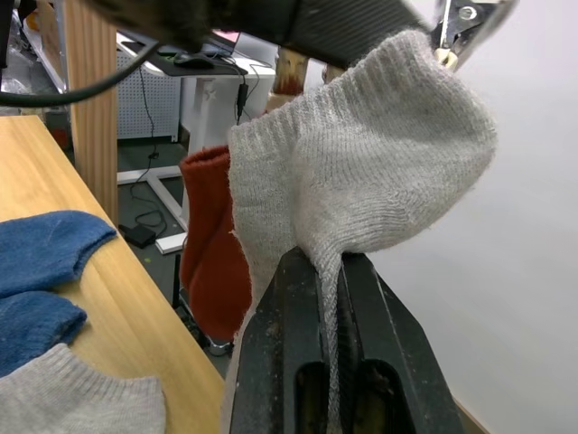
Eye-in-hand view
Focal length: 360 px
### distance camera the light grey sock seen at (x=361, y=180)
A rough figure will do.
Approximately 8 cm

### From the camera, how far is the surface at (x=33, y=330)? A rough figure will do.
Approximately 24 cm

### I need to know if the surface at (x=431, y=66) is closer than 4.9 cm to the camera.
No

### What's the z-distance of the surface at (x=12, y=287) from the camera? A rough figure will do.
Approximately 26 cm

